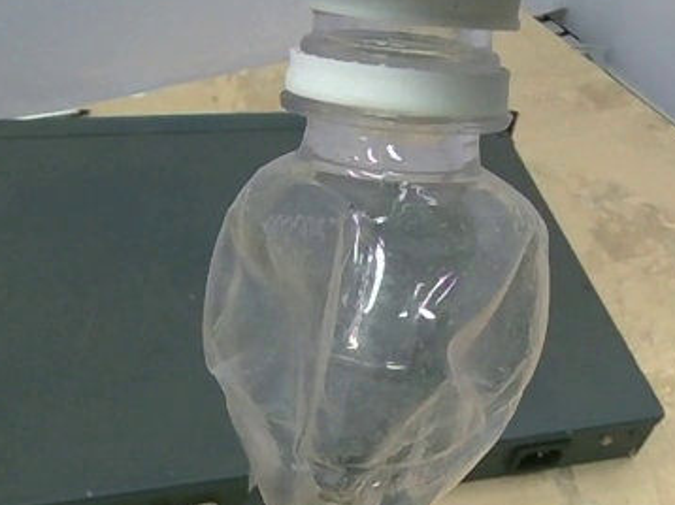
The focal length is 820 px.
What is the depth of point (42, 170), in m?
0.495
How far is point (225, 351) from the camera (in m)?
0.122
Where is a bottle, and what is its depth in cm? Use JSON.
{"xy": [378, 272], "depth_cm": 10.9}
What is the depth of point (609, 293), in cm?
56.8
